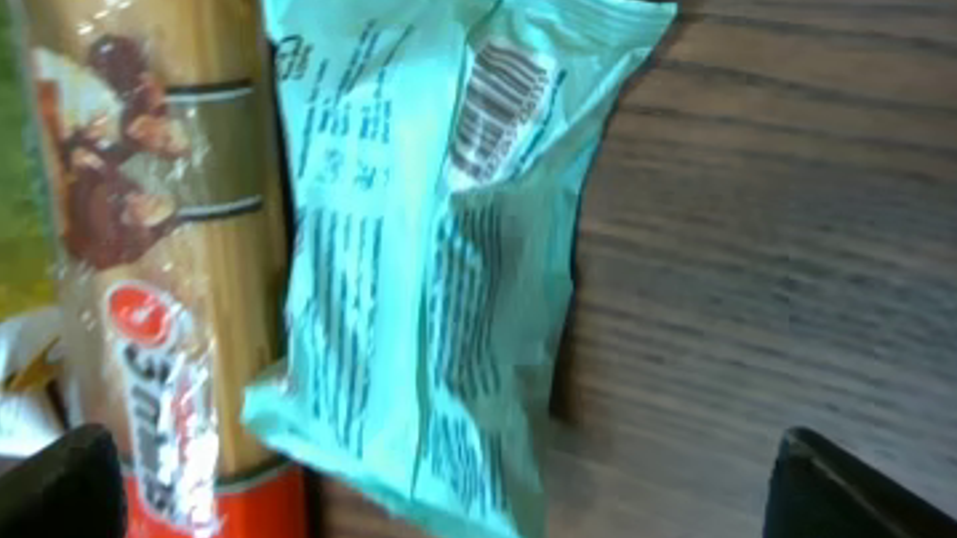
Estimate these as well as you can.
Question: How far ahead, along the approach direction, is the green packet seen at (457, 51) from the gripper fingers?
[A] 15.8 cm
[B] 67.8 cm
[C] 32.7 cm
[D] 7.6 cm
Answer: [D]

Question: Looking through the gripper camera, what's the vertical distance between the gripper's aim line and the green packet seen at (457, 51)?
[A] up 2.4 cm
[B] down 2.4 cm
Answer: [A]

